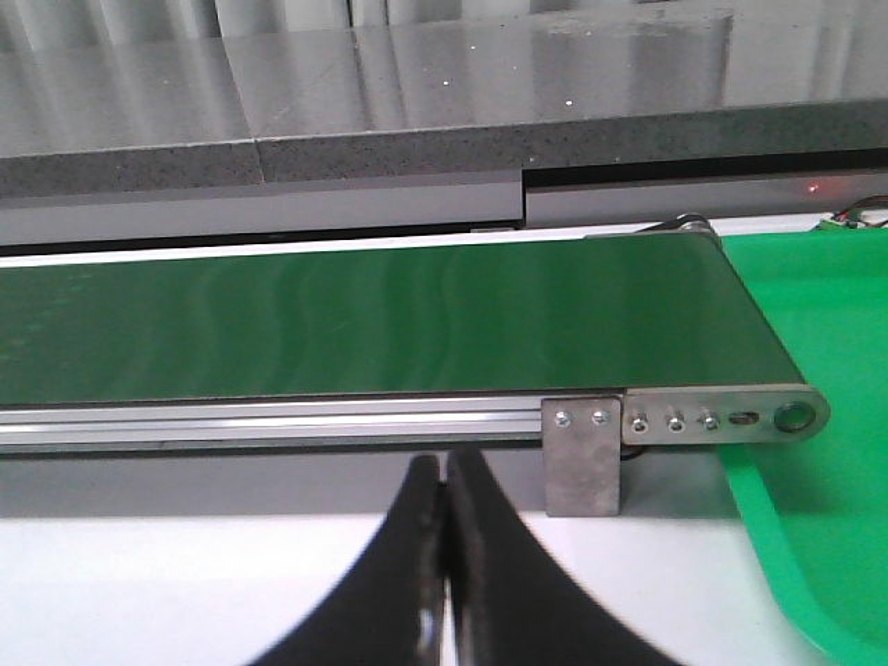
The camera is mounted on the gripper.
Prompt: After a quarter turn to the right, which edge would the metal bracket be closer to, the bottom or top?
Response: bottom

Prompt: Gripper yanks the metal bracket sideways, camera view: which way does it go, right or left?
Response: left

